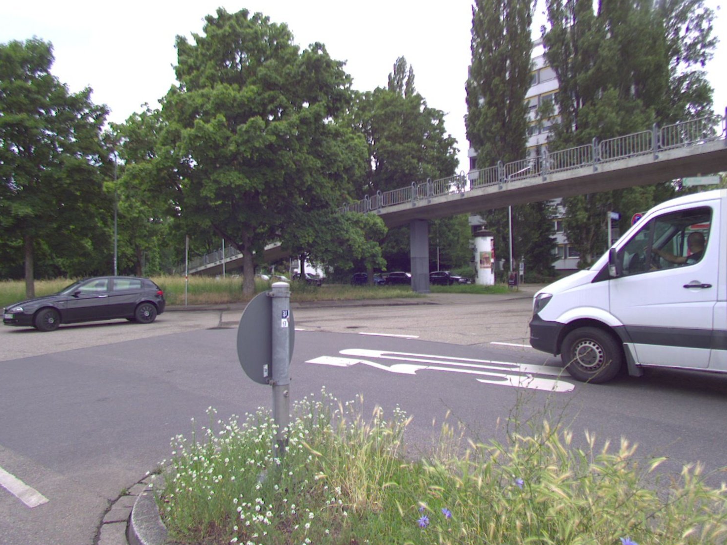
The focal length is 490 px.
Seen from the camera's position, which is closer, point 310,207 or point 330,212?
point 330,212

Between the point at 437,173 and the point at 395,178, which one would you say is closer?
the point at 437,173

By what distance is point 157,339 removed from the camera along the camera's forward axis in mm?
10919

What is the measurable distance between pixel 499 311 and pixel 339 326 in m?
7.36

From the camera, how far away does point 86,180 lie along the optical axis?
21.2m

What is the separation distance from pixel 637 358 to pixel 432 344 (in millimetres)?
4001

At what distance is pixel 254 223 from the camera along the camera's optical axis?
71.4 feet

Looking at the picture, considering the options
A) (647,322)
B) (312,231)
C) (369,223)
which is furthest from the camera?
(369,223)

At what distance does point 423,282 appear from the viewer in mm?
30236

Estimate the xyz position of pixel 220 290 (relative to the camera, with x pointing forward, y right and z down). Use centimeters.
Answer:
(2788, -824, 99)

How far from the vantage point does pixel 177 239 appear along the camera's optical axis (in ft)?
78.7

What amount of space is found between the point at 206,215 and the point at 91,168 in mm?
8821

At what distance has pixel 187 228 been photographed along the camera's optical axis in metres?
25.2

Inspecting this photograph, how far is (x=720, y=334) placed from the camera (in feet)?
18.0

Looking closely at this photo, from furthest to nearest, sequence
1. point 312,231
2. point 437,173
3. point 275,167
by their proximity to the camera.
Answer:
1. point 437,173
2. point 312,231
3. point 275,167

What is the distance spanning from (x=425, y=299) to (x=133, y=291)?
15.7 metres

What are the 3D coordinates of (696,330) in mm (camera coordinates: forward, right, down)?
(5616, 3650, 620)

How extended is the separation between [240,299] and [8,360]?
616 inches

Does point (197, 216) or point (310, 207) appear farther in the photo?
point (310, 207)

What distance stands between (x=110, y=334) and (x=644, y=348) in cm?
1152

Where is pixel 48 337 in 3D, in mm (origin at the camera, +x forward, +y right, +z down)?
(11755, -7789, 1553)

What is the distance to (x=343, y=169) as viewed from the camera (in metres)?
22.9

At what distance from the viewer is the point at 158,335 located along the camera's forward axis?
1160cm
